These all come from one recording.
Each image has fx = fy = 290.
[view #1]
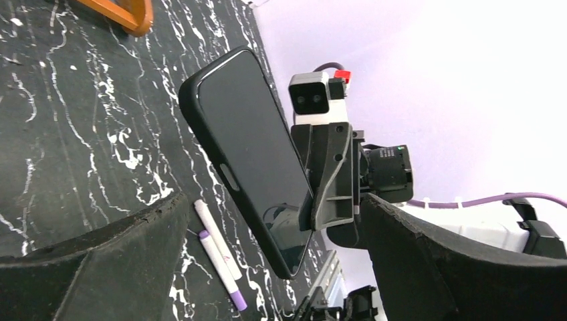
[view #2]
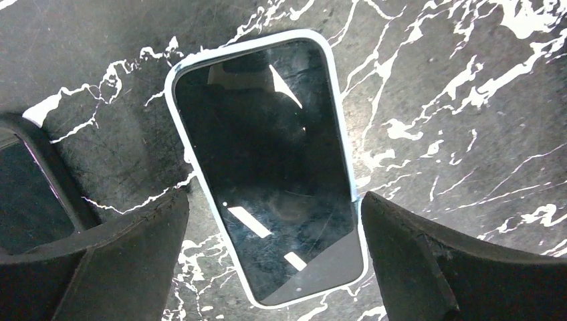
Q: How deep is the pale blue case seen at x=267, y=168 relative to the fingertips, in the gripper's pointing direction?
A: about 0.9cm
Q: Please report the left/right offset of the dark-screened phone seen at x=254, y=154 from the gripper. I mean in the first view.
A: left by 1.2cm
